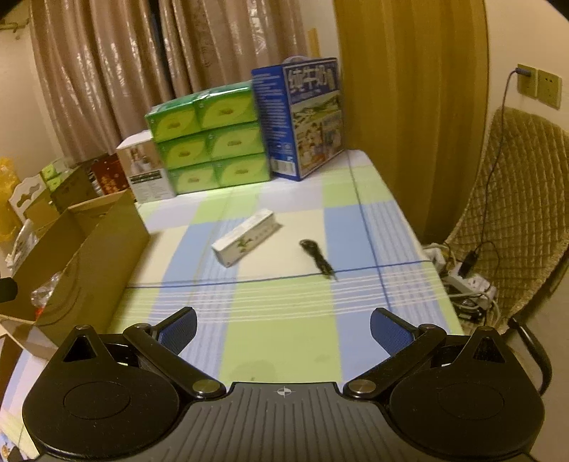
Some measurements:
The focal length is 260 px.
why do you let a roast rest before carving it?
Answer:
so it keeps more of its juices
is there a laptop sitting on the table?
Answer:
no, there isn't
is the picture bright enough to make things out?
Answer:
yes, it's well lit
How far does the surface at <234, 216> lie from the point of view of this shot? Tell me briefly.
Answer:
About 56.2 cm.
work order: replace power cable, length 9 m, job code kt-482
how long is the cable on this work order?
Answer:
the cable is 9 m long.
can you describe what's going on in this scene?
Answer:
a table with a pastel checked cloth has green boxes, a tall blue box and an open cardboard box around its edges, with a small white box and a slim black item near the middle. behind it are curtains and a wooden panel, and a patterned chair and some cables are off to the right. black gripper parts show along the bottom.
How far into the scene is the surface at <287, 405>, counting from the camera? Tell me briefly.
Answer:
5.1 cm.
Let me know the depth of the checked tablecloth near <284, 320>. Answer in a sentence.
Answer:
I'd estimate 35.3 cm.
